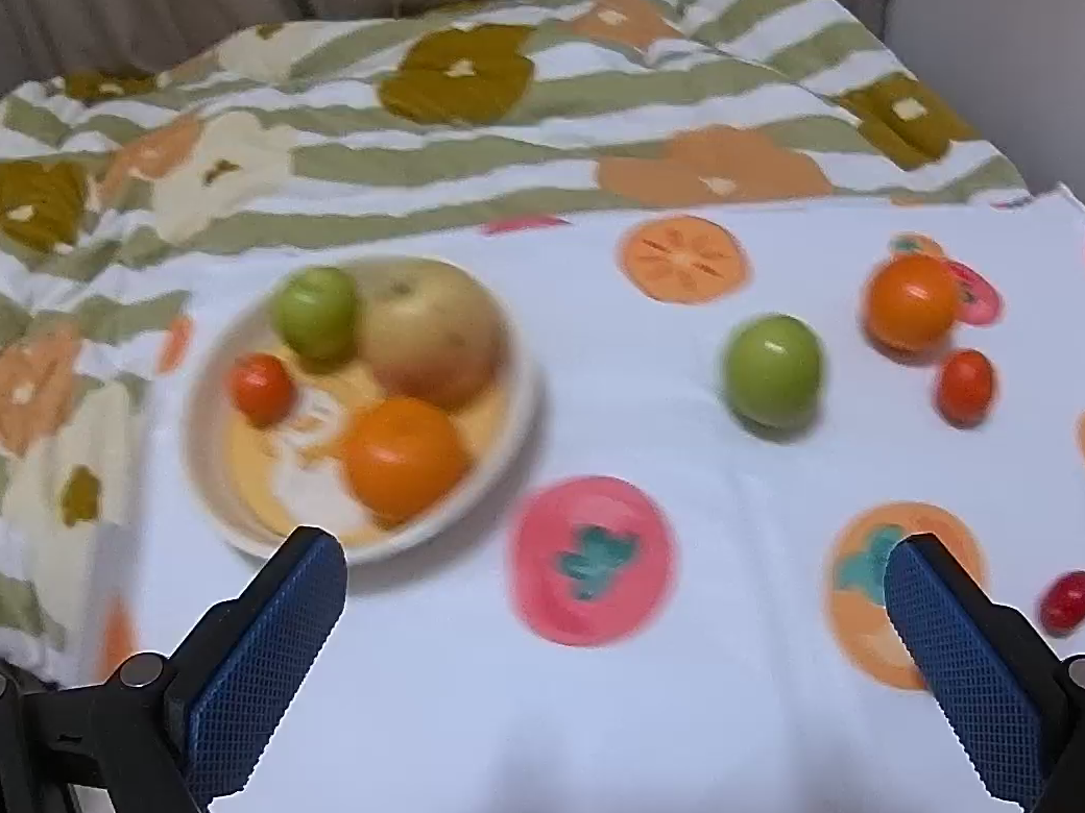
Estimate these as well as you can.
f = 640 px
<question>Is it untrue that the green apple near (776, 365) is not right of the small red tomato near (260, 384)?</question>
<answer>Yes.</answer>
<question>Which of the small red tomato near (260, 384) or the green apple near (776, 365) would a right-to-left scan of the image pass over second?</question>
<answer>The small red tomato.</answer>
